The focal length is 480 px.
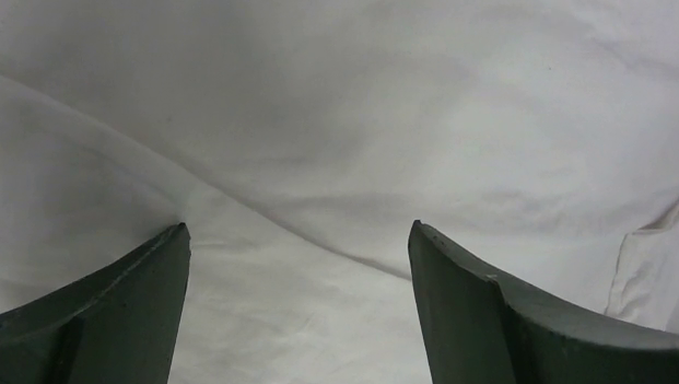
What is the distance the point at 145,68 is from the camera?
0.123 m

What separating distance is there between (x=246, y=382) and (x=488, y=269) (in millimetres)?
127

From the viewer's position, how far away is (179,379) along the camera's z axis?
0.571 ft

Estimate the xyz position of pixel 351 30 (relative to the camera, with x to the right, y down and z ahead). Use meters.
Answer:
(0.004, -0.053, 0.153)

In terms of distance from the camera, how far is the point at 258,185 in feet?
0.518

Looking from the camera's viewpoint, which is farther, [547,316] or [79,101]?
[79,101]

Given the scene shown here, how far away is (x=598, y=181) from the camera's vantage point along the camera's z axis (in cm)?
27.7

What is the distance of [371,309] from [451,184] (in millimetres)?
66

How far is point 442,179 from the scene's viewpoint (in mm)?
206

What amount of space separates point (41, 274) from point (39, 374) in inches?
3.23

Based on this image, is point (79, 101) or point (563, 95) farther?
point (563, 95)

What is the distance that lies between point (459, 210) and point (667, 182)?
0.629 ft

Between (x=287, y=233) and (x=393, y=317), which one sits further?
(x=393, y=317)

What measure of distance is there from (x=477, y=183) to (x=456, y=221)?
2.0 centimetres

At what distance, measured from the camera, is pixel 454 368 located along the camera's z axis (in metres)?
0.108

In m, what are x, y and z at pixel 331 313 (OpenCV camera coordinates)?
(-0.004, 0.052, 0.203)

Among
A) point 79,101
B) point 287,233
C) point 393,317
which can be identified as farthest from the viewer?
point 393,317

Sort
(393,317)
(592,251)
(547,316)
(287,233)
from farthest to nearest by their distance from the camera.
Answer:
(592,251)
(393,317)
(287,233)
(547,316)

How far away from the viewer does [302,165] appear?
0.164 metres

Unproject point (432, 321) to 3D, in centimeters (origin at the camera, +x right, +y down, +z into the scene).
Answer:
(2.4, 3.3, 12.5)

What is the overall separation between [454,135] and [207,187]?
105 mm

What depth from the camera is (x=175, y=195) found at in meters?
0.143

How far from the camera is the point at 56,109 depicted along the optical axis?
116 mm
